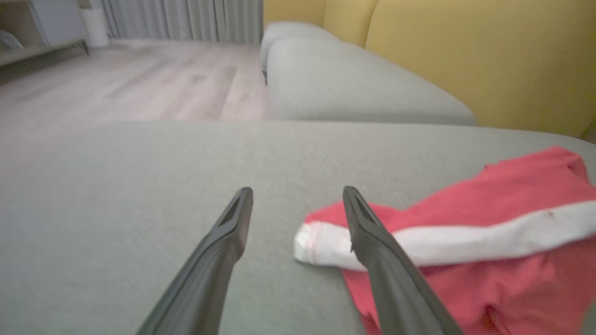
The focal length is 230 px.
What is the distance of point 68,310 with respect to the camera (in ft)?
0.446

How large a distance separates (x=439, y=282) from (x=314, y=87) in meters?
0.567

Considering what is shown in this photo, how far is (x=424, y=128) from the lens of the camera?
401mm

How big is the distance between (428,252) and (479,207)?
2.38 inches

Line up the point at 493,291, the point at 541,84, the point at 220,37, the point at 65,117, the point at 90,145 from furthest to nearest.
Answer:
1. the point at 220,37
2. the point at 65,117
3. the point at 541,84
4. the point at 90,145
5. the point at 493,291

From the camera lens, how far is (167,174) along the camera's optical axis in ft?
0.807

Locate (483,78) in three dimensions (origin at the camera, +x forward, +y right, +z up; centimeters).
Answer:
(64.9, 54.7, 29.4)

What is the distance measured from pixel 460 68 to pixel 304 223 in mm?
849

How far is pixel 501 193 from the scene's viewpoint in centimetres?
17.6

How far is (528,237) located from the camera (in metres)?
0.140

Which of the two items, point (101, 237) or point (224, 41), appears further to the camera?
point (224, 41)

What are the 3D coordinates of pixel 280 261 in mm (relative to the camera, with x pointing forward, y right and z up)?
(173, -14, -64)

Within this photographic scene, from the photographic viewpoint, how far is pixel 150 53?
7.368ft

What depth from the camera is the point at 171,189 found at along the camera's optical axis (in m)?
0.228

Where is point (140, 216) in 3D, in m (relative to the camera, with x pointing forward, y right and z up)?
(0.198, -0.139, -0.035)

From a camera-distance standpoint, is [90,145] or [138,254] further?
[90,145]

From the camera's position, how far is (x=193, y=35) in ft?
9.842

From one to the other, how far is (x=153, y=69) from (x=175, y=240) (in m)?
2.189

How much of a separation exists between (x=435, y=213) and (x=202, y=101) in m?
1.476

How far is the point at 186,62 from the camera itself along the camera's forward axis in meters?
2.084

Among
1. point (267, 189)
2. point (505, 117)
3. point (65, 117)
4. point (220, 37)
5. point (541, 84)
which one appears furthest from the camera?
point (220, 37)

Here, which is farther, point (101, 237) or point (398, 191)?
point (398, 191)

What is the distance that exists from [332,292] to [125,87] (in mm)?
1898
